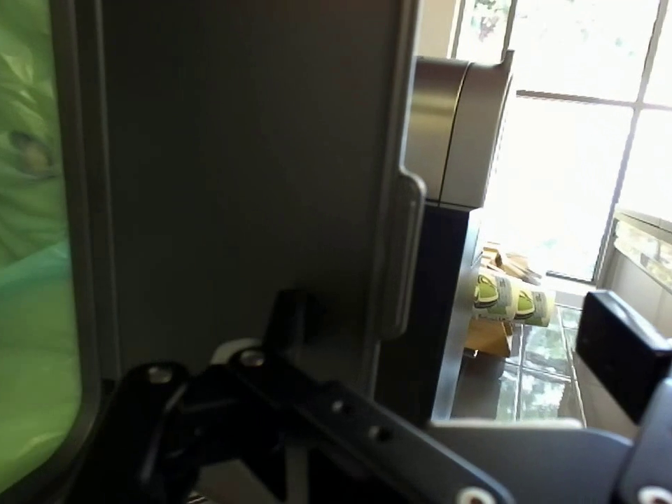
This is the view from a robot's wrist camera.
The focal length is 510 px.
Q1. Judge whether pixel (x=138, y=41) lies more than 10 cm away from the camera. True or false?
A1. true

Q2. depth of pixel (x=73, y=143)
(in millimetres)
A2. 186 mm

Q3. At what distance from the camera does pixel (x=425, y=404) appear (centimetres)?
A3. 35.0 cm

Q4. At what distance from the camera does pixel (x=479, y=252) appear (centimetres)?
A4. 40.1 cm

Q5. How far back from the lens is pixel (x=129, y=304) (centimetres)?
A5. 20.1 cm

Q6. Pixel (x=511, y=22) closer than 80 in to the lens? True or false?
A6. false

